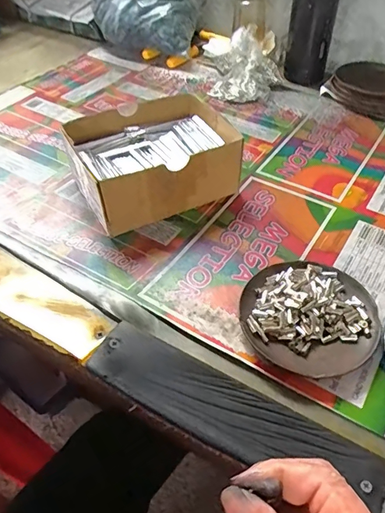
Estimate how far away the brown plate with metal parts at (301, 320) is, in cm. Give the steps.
Endpoints: (238, 318), (380, 318)
Actual span ≈ 12.1 cm
Apparent span = 380 - 238 = 142 px
Focal length ≈ 430 px
Depth = focal length × actual span / apparent span = 430 × 12.1 / 142 = 36.6 cm
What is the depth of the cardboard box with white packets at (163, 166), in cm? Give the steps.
Endpoints: (79, 189), (240, 134)
Actual span ≈ 18.8 cm
Apparent span = √((240 - 79)² + (189 - 134)²) = 170 px
Depth = focal length × actual span / apparent span = 430 × 18.8 / 170 = 47.6 cm
